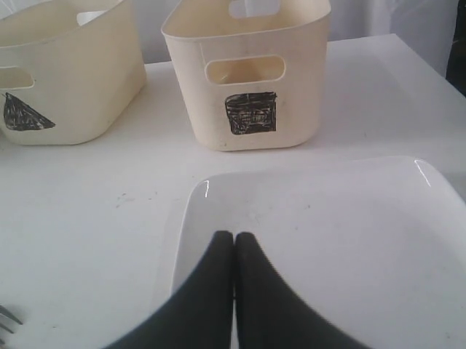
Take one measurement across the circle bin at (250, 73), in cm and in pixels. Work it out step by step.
Real size ≈ 15.6 cm
Edges: (176, 75), (323, 75)
Size in pixels = 323 − 176 = 147 px
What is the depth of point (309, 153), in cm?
43.1
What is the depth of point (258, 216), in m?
0.359
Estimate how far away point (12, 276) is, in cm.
34.2
